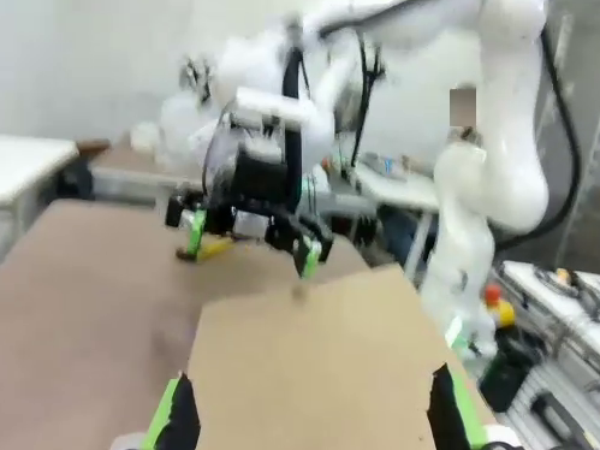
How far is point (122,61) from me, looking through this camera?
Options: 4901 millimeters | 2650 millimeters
2650 millimeters
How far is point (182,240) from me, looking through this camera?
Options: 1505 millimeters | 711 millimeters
711 millimeters
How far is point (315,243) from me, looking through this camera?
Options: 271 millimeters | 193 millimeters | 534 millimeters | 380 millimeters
380 millimeters
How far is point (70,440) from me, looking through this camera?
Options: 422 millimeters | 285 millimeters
285 millimeters
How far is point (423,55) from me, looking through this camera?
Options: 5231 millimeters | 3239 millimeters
3239 millimeters
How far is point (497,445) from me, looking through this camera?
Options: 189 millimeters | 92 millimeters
92 millimeters
